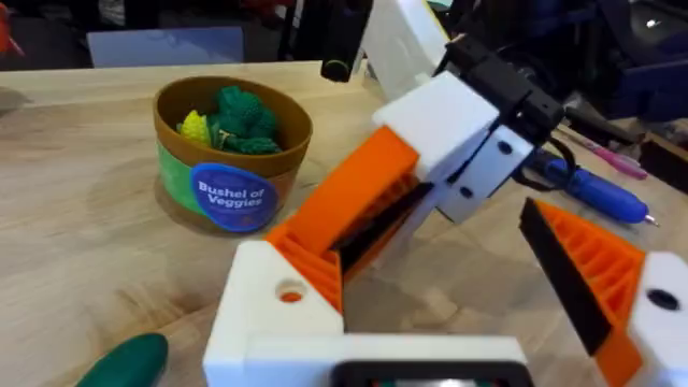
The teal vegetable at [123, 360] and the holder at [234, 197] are one hundred forty-two millimetres apart.
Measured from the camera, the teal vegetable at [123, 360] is two hundred twenty-eight millimetres away.
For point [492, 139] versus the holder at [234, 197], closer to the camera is point [492, 139].
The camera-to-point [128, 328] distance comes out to two hundred seventy-three millimetres.
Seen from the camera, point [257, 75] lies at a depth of six hundred fifty-four millimetres.
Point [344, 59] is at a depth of three hundred five millimetres.
